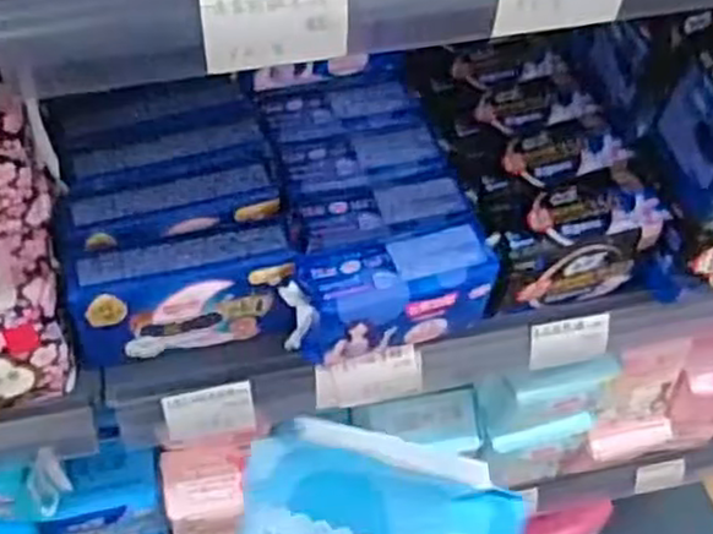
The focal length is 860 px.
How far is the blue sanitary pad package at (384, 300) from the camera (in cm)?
65.4
